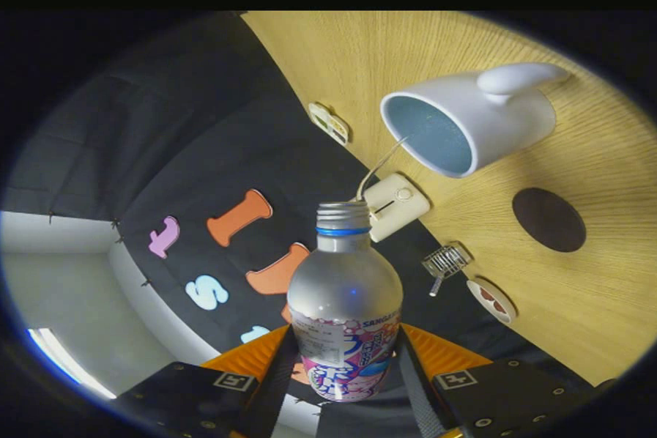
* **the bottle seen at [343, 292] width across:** 5.7 cm
